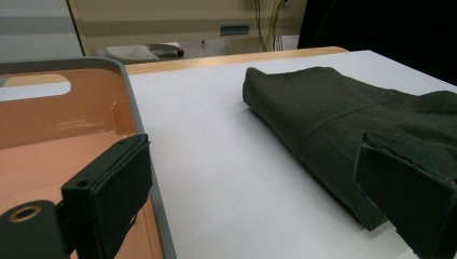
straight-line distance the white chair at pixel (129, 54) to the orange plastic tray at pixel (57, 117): 169.8 cm
